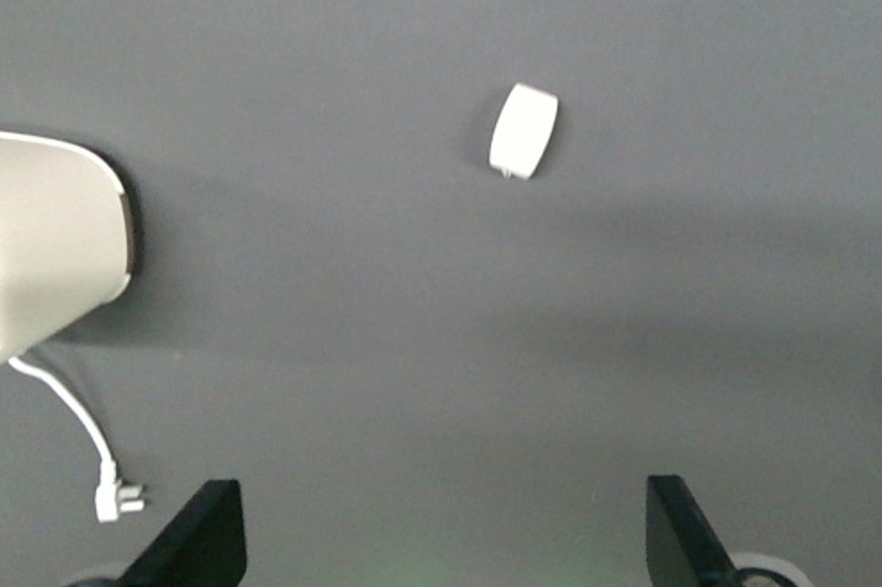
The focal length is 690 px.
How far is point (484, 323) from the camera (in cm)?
57.6
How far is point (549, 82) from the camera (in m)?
0.51
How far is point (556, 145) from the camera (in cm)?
52.3
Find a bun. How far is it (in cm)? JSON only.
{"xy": [522, 129], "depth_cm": 48.6}
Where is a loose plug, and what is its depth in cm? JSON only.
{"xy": [113, 500], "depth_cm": 65.4}
